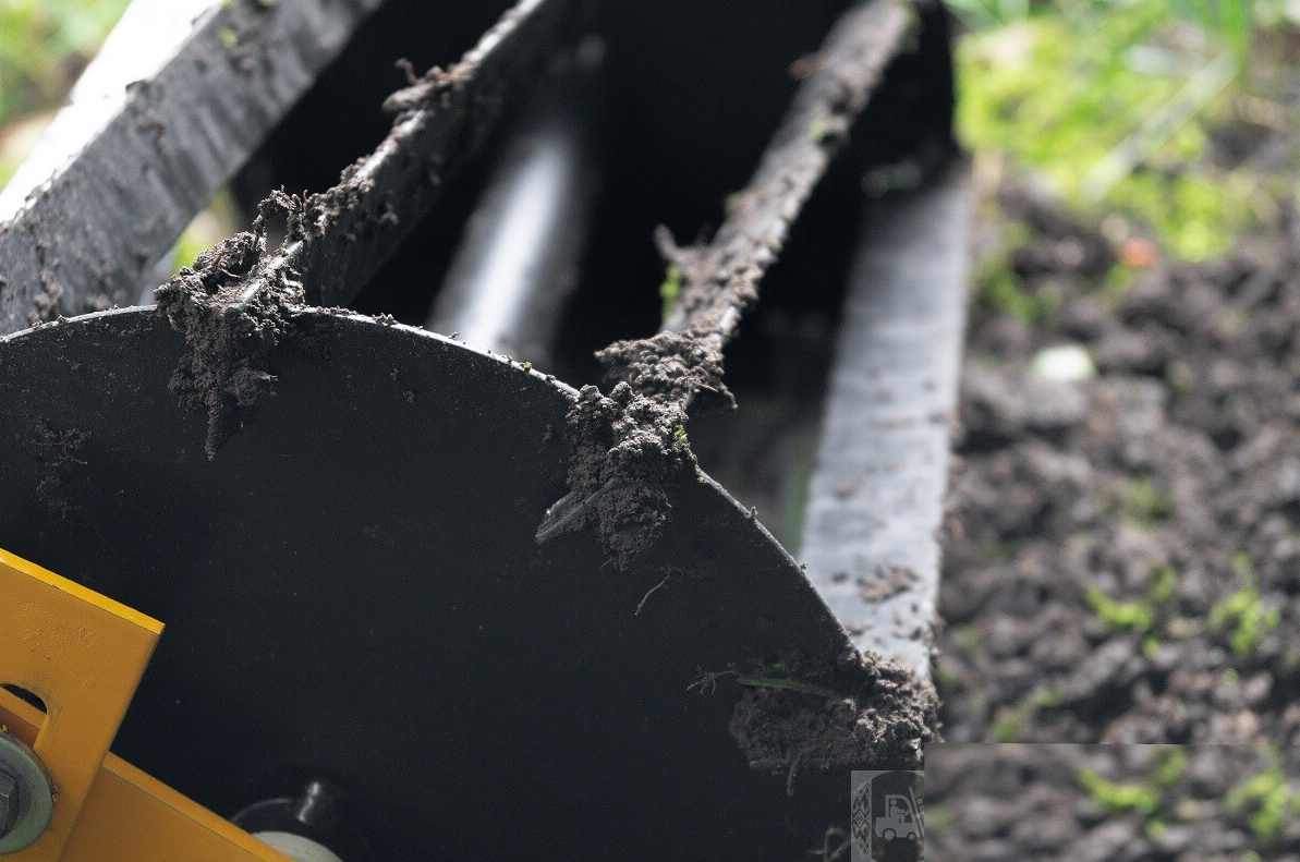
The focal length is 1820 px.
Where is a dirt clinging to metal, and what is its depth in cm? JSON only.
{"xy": [228, 330], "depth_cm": 42.6}
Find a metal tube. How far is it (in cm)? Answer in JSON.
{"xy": [531, 221], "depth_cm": 66.3}
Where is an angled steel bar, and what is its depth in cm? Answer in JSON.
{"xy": [890, 422], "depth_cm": 62.5}
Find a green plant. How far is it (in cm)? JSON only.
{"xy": [1244, 611], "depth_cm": 68.2}
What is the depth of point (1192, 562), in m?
0.705
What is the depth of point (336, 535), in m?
0.449
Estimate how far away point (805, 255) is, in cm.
74.6
